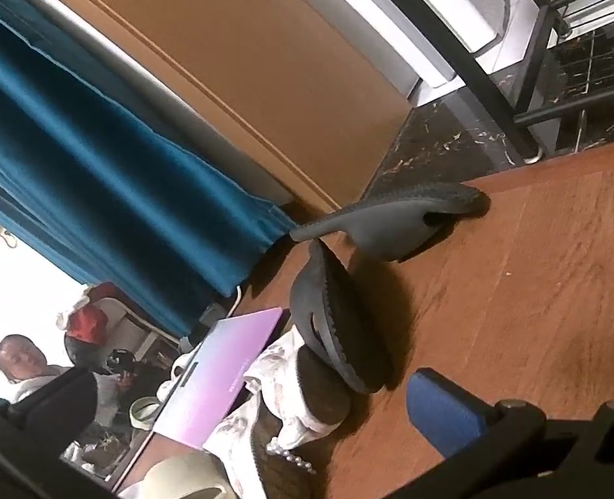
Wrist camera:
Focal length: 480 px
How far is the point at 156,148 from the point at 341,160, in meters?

0.321 m

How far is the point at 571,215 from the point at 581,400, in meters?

0.196 m

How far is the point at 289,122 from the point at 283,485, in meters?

0.569 m

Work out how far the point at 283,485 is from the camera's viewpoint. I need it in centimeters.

42.3 cm

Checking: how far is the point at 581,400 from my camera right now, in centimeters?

30.1 cm

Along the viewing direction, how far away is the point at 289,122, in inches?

31.1 in

